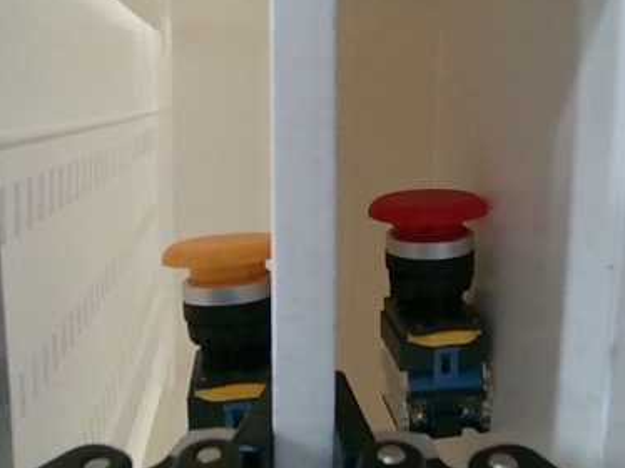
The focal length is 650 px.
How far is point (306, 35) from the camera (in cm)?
11.2
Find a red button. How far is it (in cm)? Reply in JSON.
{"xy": [425, 214], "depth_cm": 20.4}
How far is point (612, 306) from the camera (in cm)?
12.9
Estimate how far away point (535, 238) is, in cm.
17.4
